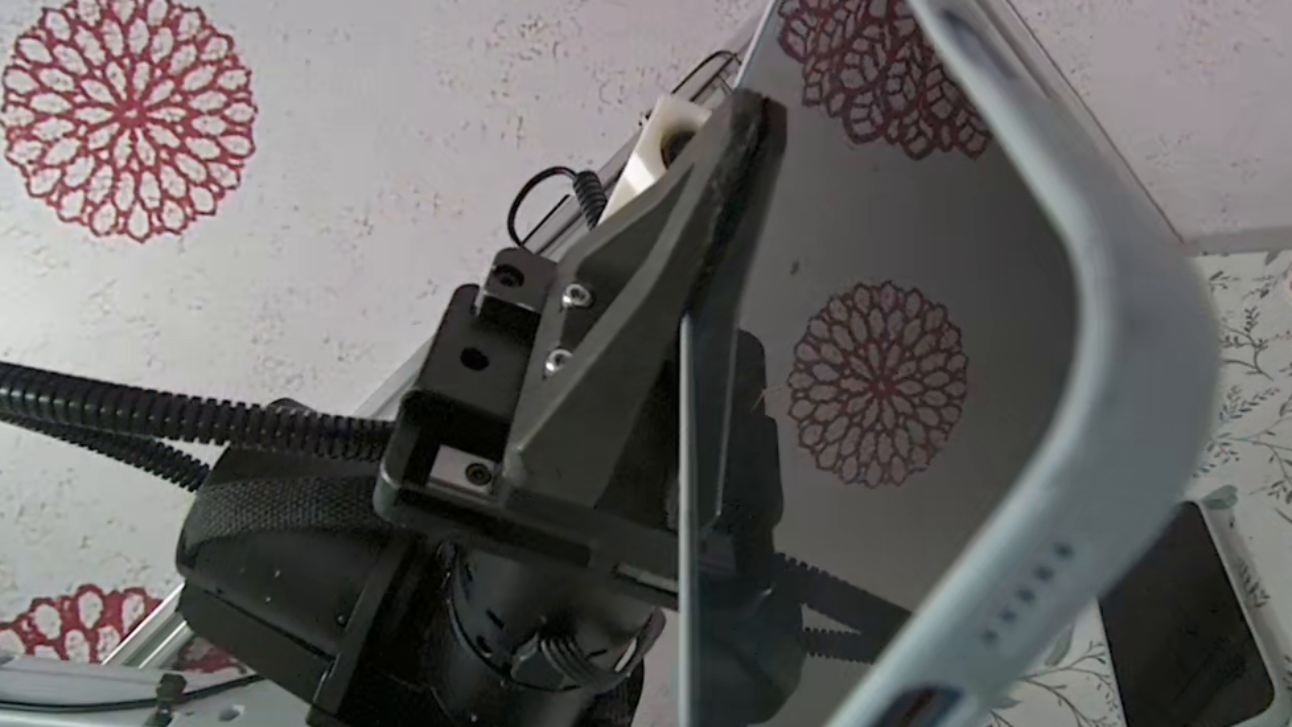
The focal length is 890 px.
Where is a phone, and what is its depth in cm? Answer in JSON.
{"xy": [1201, 690], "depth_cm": 42.0}
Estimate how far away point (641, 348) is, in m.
0.17
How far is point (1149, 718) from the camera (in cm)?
43.1
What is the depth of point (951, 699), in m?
0.07
